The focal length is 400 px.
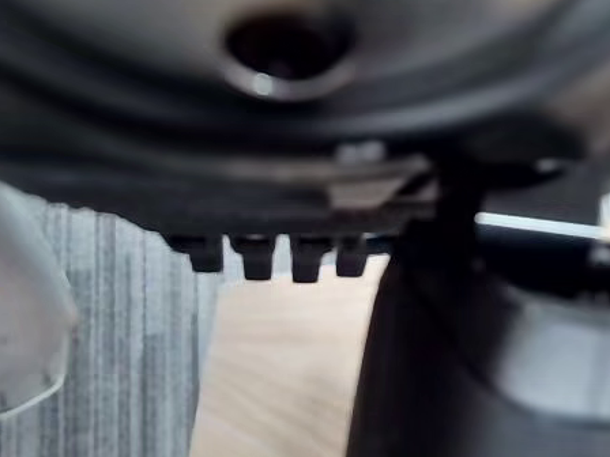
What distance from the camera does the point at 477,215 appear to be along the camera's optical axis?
0.050 m

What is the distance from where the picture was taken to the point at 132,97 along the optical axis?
0.152 feet

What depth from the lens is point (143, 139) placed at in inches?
1.93

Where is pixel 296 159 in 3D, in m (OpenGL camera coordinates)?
(-0.001, 0.008, -0.052)

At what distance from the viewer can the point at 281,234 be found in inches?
2.83

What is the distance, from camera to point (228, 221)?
65 mm

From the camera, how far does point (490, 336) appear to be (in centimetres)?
4.4

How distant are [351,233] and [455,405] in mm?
33

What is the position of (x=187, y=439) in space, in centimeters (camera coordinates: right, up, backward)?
(-13.2, -23.6, -41.8)

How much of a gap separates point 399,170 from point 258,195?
19mm

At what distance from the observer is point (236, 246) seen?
106mm

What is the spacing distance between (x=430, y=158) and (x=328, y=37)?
17 millimetres

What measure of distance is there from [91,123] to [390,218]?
4.1 cm

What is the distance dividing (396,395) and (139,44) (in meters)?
0.051

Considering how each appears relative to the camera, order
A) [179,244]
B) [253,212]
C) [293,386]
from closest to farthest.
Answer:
1. [253,212]
2. [179,244]
3. [293,386]

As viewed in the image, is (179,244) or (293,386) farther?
(293,386)

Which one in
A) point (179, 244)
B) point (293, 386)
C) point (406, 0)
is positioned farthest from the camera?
point (293, 386)

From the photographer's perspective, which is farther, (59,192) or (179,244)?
(179,244)

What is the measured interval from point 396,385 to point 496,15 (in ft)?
0.139

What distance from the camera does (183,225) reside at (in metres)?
0.068

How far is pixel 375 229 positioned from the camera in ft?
0.218

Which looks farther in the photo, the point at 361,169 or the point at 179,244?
the point at 179,244

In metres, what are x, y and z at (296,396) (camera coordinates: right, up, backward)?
(-0.006, -0.117, -0.267)
